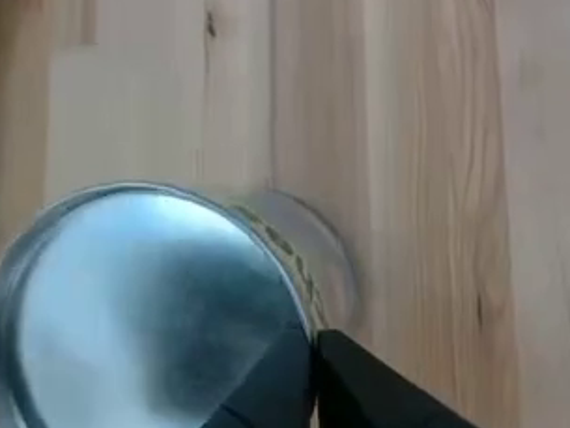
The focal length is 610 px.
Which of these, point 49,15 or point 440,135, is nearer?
point 440,135

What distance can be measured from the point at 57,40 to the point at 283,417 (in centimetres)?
23.1

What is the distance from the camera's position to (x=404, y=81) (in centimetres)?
21.4

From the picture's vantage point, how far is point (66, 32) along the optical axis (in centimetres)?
25.5

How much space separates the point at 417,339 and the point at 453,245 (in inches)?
1.28

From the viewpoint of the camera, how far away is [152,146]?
235mm

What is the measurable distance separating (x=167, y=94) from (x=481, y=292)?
0.137 metres

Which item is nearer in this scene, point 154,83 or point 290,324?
point 290,324

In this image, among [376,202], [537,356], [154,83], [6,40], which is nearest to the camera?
[537,356]

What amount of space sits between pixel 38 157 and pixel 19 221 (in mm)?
27

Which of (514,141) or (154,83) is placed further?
(154,83)

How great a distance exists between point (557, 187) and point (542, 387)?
0.062 metres

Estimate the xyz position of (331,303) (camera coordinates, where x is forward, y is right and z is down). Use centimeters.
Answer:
(20.6, 1.6, 3.1)

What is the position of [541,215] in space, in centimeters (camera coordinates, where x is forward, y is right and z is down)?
(19.5, 8.0, 0.1)

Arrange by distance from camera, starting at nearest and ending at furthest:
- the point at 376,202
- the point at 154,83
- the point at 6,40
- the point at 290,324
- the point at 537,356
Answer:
1. the point at 290,324
2. the point at 537,356
3. the point at 376,202
4. the point at 154,83
5. the point at 6,40

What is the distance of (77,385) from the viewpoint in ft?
0.420

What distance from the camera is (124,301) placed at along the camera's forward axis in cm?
12.5

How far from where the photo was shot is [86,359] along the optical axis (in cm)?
12.7

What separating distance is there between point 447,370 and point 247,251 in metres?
0.104

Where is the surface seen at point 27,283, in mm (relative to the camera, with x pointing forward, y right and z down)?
(127, -56, 15)

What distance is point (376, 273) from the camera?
20.5 centimetres

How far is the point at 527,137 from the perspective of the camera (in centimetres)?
20.1

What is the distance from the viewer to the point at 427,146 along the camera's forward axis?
0.683 feet
